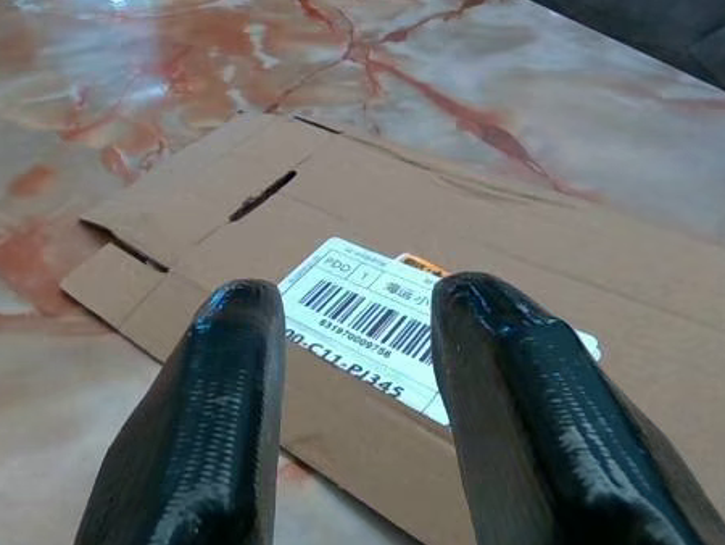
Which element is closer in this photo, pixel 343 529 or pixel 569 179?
pixel 343 529

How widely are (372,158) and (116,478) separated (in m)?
0.234

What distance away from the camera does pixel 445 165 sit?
11.18 inches

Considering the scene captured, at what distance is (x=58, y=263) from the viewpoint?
0.244 m

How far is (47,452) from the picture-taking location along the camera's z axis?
182 mm

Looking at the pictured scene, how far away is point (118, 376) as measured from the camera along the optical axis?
0.204 m

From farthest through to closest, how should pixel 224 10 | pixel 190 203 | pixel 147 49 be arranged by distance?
pixel 224 10 > pixel 147 49 > pixel 190 203

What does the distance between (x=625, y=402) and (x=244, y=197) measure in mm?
211

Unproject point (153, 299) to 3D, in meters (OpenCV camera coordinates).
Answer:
(-0.073, 0.009, 0.224)

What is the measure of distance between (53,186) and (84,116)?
0.223ft

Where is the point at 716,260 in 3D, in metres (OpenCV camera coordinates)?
(0.122, -0.004, 0.238)

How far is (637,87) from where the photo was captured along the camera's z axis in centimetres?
36.4

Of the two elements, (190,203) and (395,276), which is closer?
(395,276)

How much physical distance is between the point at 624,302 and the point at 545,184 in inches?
3.25

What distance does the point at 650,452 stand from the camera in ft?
0.209

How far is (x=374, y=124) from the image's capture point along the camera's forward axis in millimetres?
328

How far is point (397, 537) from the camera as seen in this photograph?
0.548 feet

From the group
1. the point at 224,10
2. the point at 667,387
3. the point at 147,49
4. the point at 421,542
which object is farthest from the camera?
the point at 224,10

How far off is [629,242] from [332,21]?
279 mm

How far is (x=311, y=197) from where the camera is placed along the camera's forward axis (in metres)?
0.262

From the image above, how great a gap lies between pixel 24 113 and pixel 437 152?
8.78 inches

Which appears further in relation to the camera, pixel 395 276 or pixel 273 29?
pixel 273 29

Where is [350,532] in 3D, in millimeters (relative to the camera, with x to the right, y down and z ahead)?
(-3, 66, 168)
